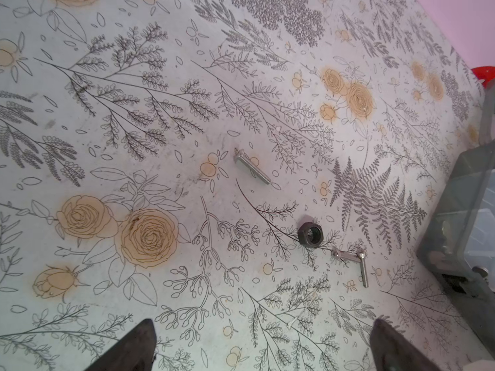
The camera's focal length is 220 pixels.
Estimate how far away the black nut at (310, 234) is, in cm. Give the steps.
Real size ≈ 2.4 cm
Opposite edges: (297, 234), (323, 234)
Size in the image = 323 - 297 = 26 px
Distance from the camera = focal length * real size / size in the image = 220 * 2.4 / 26 = 20.3 cm
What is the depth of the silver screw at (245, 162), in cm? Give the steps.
Real size ≈ 3.4 cm
Opposite edges: (235, 151), (263, 181)
Size in the image = sqrt((263 - 235)^2 + (181 - 151)^2) = 41 px
Distance from the camera = focal length * real size / size in the image = 220 * 3.4 / 41 = 18.2 cm
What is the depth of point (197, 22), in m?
0.193
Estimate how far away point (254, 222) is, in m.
0.191
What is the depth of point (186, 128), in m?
0.178
